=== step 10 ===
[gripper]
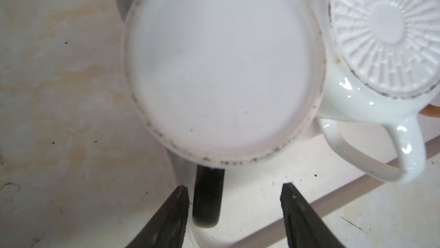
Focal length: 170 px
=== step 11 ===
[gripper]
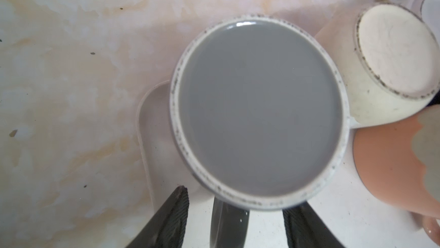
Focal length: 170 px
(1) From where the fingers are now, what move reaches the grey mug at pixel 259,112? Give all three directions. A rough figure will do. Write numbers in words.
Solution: one centimetre right / five centimetres up / zero centimetres back
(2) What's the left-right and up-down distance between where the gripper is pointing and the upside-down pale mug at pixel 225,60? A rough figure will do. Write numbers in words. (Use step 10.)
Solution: zero centimetres left / seven centimetres up
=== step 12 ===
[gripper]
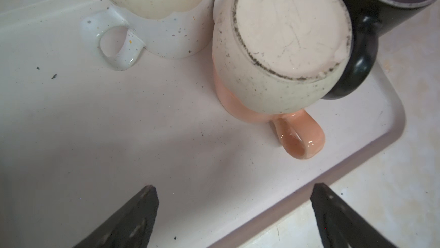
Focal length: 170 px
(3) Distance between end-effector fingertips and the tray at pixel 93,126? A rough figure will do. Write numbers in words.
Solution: fifteen centimetres
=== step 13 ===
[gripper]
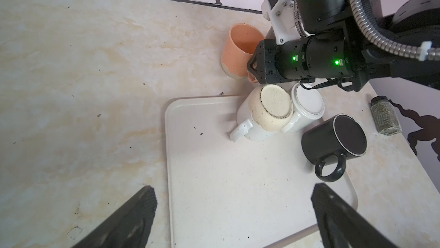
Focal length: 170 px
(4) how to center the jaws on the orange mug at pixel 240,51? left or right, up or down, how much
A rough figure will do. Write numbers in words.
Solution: two centimetres right / one centimetre up
